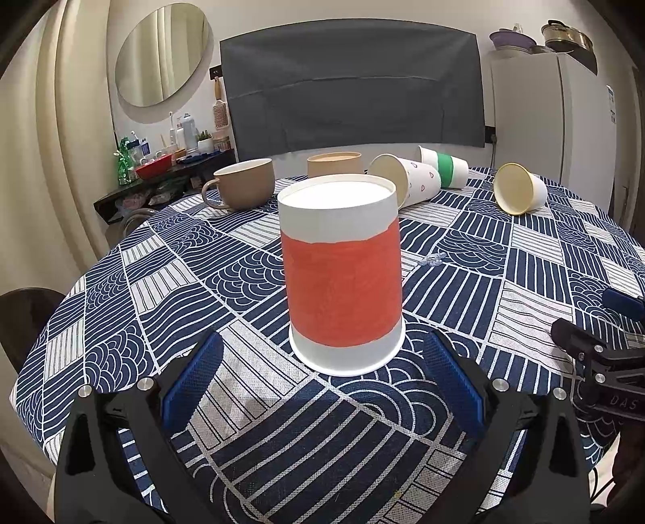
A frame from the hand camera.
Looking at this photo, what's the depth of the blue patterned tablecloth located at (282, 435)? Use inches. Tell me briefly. I'd estimate 3.8 inches.
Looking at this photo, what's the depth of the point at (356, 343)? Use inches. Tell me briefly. I'd estimate 4.6 inches.
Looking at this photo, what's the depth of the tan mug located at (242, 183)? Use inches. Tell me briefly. I'd estimate 13.6 inches.
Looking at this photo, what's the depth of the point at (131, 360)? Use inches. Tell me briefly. I'd estimate 5.4 inches.
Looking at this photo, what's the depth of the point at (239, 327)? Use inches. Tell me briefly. I'd estimate 6.5 inches.
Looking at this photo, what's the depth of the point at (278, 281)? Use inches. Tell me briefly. I'd estimate 8.2 inches.
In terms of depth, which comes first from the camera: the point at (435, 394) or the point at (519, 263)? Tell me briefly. The closer one is the point at (435, 394).
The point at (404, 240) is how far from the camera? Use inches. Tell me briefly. 9.6 inches or so.
